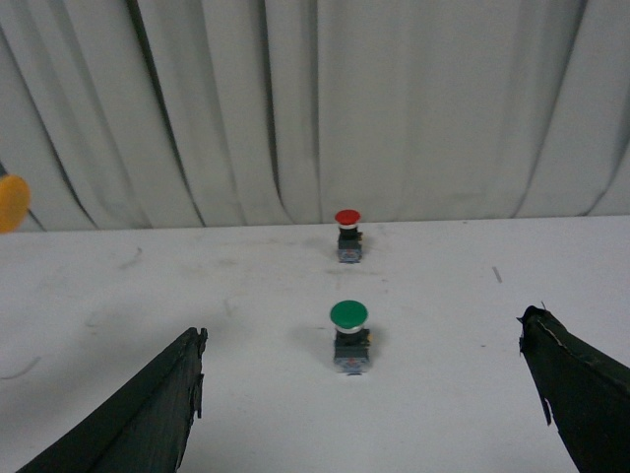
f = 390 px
Between pixel 170,371 and pixel 212,428, the one closer to the camera is pixel 170,371.
Between pixel 406,419 and pixel 598,67, the one closer to the camera is pixel 406,419.
Between pixel 229,330 and pixel 324,447, the one closer to the camera is pixel 324,447.
Looking through the camera, pixel 504,51 is about 51.8 cm away.
